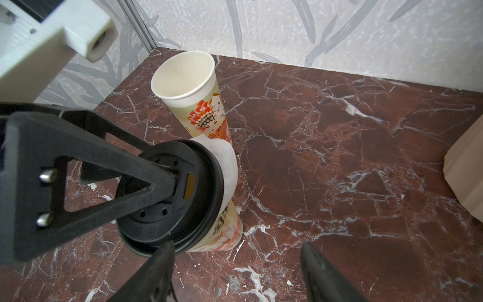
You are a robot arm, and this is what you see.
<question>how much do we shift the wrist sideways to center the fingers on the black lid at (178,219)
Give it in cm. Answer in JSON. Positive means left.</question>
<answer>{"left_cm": 3.9}</answer>
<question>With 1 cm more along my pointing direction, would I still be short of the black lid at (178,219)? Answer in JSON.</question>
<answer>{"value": true}</answer>
